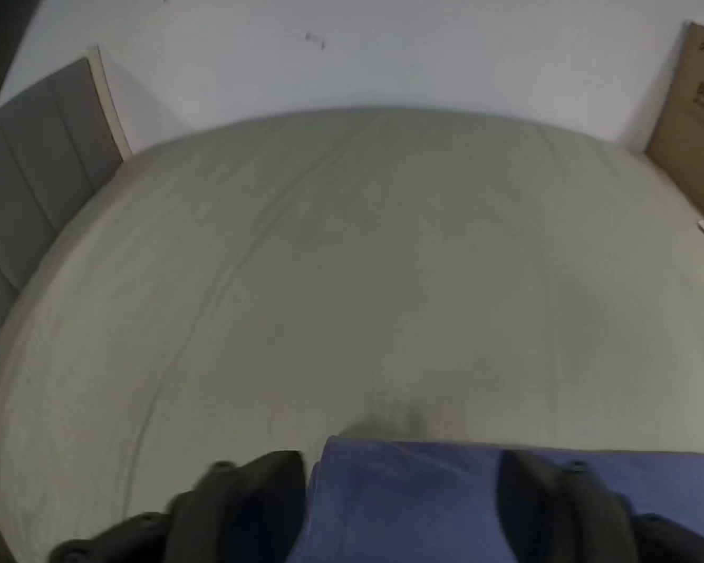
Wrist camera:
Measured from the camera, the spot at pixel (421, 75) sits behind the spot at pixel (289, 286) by 12.5 inches.
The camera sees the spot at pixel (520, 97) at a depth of 21.8 inches.
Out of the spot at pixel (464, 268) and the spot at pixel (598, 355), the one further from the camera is the spot at pixel (464, 268).
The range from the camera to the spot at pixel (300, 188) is 14.1 inches.
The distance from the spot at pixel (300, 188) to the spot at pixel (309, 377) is 9.7 inches.
